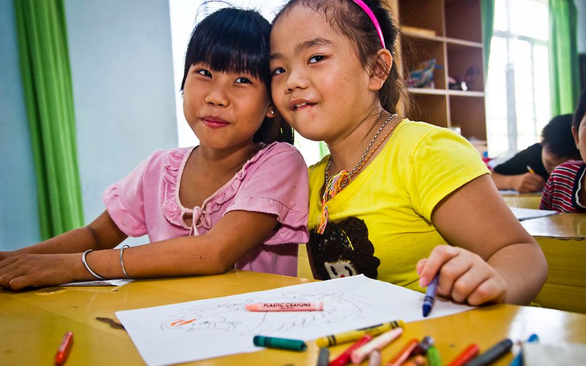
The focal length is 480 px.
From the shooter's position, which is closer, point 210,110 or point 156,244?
point 156,244

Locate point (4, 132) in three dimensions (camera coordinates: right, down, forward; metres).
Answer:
(-1.49, -0.26, 2.49)

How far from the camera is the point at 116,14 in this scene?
2.89 metres

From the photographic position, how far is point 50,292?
81 cm

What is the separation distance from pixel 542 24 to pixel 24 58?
6876 millimetres

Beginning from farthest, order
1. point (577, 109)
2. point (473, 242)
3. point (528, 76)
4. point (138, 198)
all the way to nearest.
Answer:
1. point (528, 76)
2. point (577, 109)
3. point (138, 198)
4. point (473, 242)

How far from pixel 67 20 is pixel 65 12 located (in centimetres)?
4

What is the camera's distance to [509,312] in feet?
1.69

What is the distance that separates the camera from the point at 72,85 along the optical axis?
8.95 feet

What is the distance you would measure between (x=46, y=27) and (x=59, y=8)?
16 cm

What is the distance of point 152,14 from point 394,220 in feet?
8.60

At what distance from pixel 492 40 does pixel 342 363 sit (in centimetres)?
632

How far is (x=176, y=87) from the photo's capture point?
321 centimetres

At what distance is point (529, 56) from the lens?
6750 millimetres

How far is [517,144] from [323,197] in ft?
20.0

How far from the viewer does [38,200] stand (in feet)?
8.56

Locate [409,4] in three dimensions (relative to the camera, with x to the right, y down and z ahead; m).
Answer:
(0.93, -1.43, 3.86)

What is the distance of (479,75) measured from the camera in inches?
178

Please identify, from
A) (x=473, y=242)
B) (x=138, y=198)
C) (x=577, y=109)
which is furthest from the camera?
(x=577, y=109)

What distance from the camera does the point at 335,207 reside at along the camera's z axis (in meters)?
1.06

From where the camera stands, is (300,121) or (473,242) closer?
(473,242)

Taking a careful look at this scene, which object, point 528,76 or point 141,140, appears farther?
point 528,76

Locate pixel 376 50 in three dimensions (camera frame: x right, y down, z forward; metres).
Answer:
(0.19, -0.30, 1.10)
